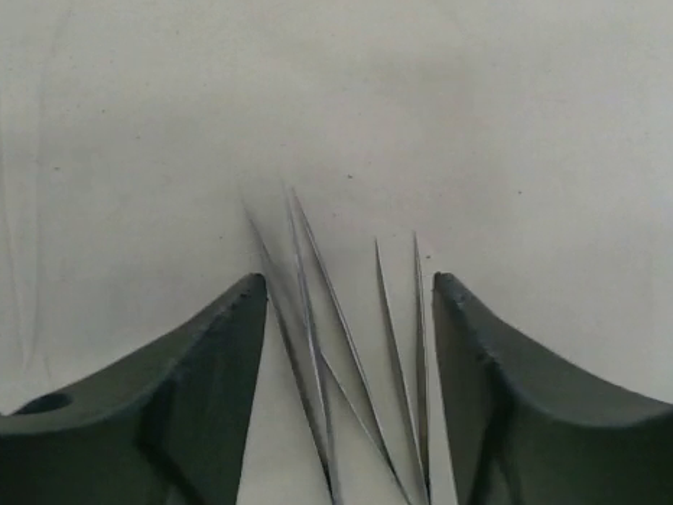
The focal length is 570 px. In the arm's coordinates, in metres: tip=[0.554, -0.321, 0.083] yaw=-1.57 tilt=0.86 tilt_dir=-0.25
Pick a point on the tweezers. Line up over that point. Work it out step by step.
Tweezers: pixel (354, 355)
Spot straight below the gripper: (310, 253)
Gap right in the image ~ 0.017 m
Gap up in the image ~ -0.039 m
Image right, in the arm's axes = (cos(yaw), sin(yaw)) = (cos(-1.57), sin(-1.57)) = (0.001, -1.000)
Image up, in the arm's axes = (-sin(yaw), cos(yaw)) = (1.000, 0.001)
Move = gap right * image right + gap up * image up = 0.017 * (0.001, -1.000) + (-0.039) * (1.000, 0.001) = (-0.039, -0.017) m
Target = tip + move = (0.554, -0.321) + (-0.039, -0.017) = (0.515, -0.338) m
Length of the move = sqrt((-0.039)**2 + (-0.017)**2) = 0.043 m
Already lined up (within 0.02 m)? 0.043 >= 0.02, so no
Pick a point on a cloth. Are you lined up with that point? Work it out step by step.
Cloth: pixel (488, 55)
Spot straight below the gripper: (310, 253)
Gap right in the image ~ 0.071 m
Gap up in the image ~ 0.077 m
Image right, in the arm's axes = (cos(yaw), sin(yaw)) = (cos(-1.57), sin(-1.57)) = (0.001, -1.000)
Image up, in the arm's axes = (-sin(yaw), cos(yaw)) = (1.000, 0.001)
Move = gap right * image right + gap up * image up = 0.071 * (0.001, -1.000) + 0.077 * (1.000, 0.001) = (0.077, -0.071) m
Target = tip + move = (0.554, -0.321) + (0.077, -0.071) = (0.631, -0.392) m
Length of the move = sqrt(0.077**2 + (-0.071)**2) = 0.105 m
Lined up (within 0.02 m)? 0.105 >= 0.02, so no
